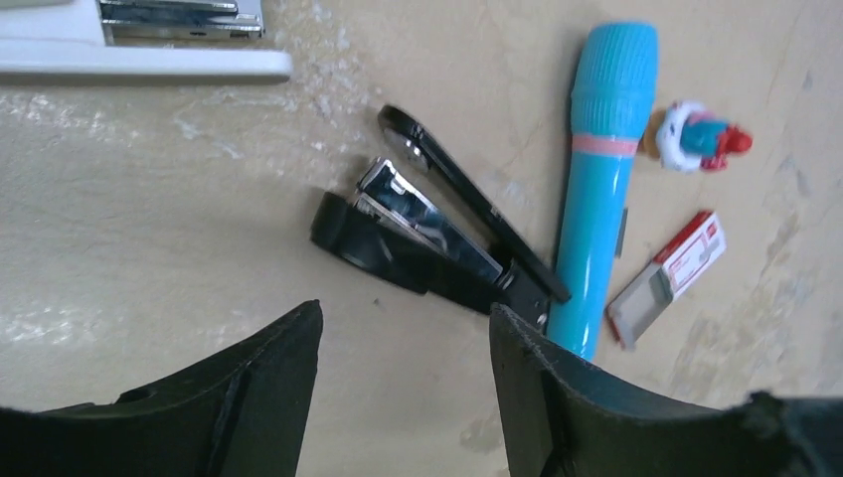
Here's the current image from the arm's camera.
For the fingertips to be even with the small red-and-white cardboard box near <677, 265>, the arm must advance twelve centimetres.
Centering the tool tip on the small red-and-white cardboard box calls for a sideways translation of twenty centimetres to the right.
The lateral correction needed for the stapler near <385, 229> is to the left.
